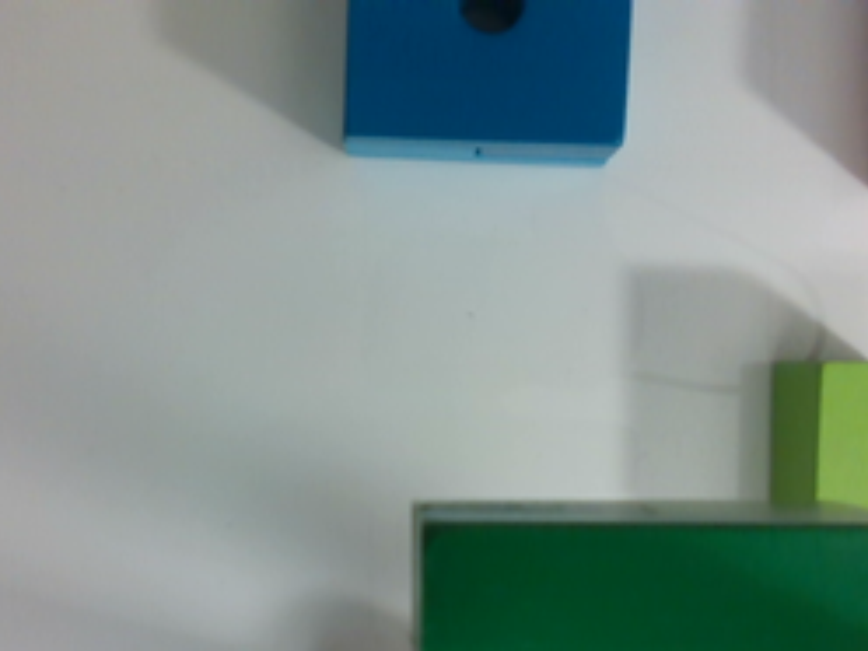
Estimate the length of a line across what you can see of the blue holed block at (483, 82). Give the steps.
Physical size ≈ 6.9 cm
Edges: (348, 82), (624, 82)
Size in the image = 624 − 348 = 276 px
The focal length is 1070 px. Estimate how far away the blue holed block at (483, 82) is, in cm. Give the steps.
Depth = focal length × physical size ÷ size in the image = 1070 × 6.9 ÷ 276 = 26.8 cm
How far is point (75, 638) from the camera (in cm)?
30.4
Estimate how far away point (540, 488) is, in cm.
30.3
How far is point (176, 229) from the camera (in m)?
0.299
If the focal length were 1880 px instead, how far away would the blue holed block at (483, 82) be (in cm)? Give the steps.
Depth = focal length × physical size ÷ size in the image = 1880 × 6.9 ÷ 276 = 47.0 cm
